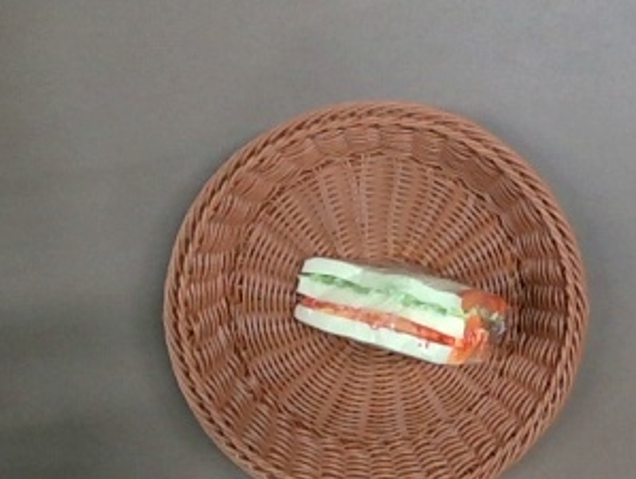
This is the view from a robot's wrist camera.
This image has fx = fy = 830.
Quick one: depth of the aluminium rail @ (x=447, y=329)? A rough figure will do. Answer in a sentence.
I'd need a view that shows the aluminium rail, and this one doesn't.
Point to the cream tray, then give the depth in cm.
The camera can't see the cream tray from here.
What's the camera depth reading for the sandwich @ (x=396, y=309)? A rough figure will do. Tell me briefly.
Roughly 53 centimetres from the viewpoint.
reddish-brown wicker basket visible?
yes
